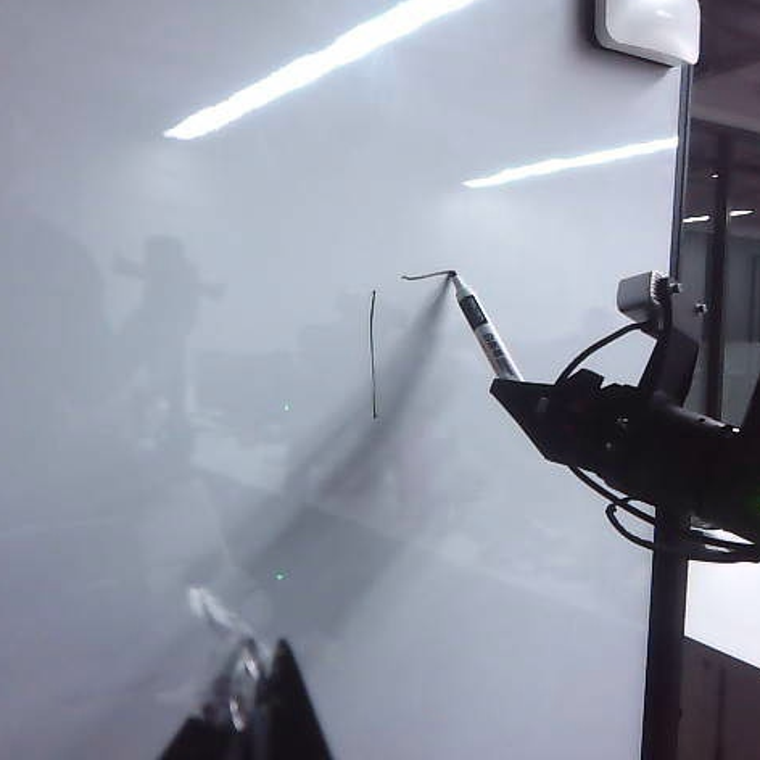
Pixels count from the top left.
Determine whether the whiteboard at pixel <47, 392> is within 20 centimetres of the end-effector fingertips.
no
